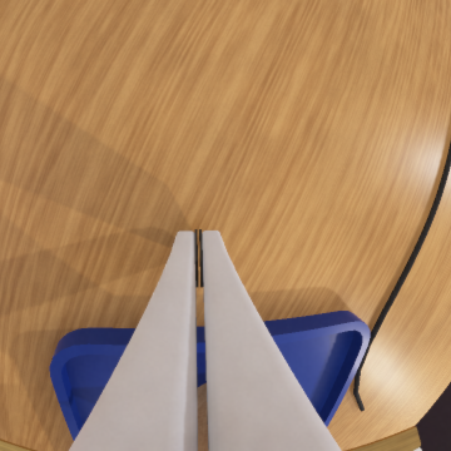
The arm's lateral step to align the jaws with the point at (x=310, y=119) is 0.05m right.
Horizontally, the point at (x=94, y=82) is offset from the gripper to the left.
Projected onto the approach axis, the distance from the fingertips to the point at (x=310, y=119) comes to 0.03m.
